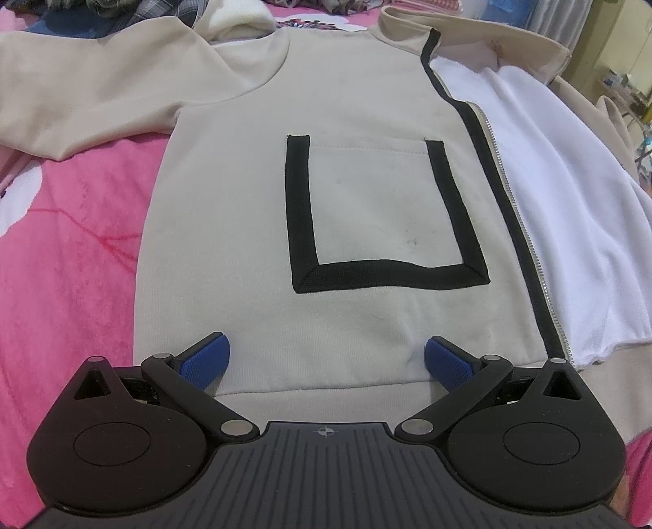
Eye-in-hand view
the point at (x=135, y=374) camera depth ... 9.1 centimeters
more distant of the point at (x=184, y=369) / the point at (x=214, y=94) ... The point at (x=214, y=94)
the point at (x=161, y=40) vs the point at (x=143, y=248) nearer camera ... The point at (x=143, y=248)
